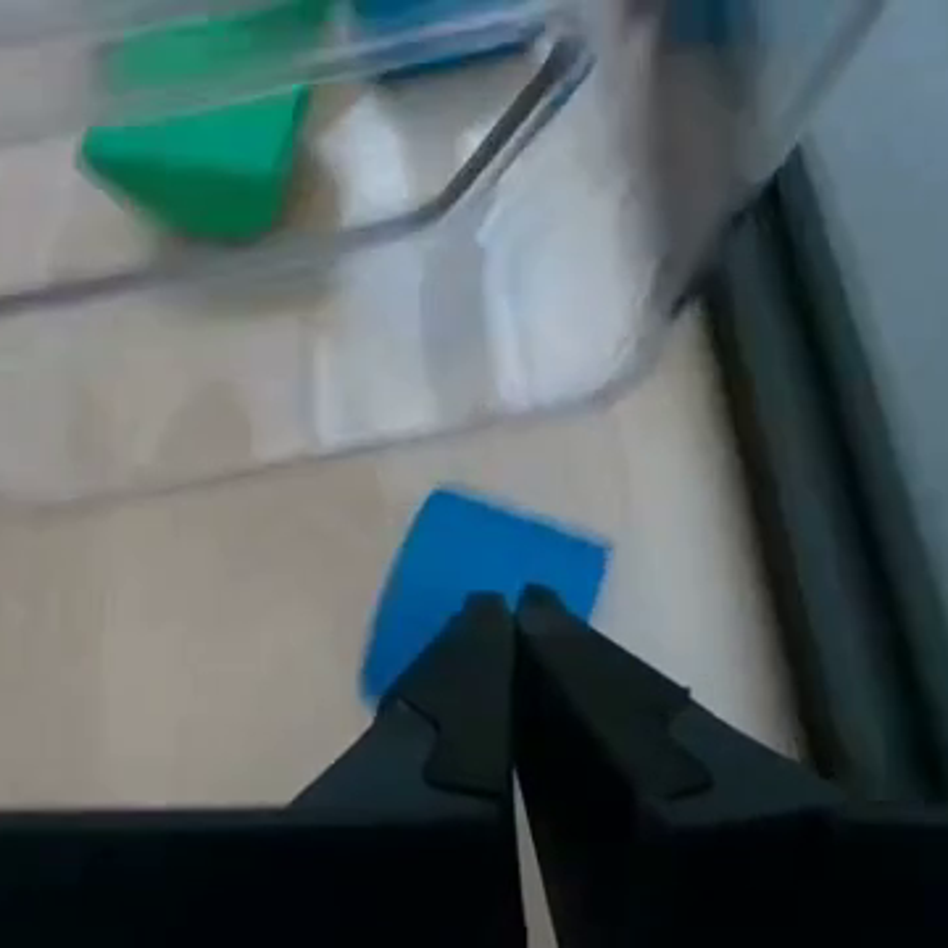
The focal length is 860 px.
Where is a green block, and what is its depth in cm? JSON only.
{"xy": [198, 167], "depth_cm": 15.3}
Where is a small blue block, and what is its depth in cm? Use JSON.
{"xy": [485, 549], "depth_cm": 12.1}
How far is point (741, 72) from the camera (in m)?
0.163
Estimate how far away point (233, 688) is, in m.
0.137
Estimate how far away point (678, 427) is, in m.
0.147
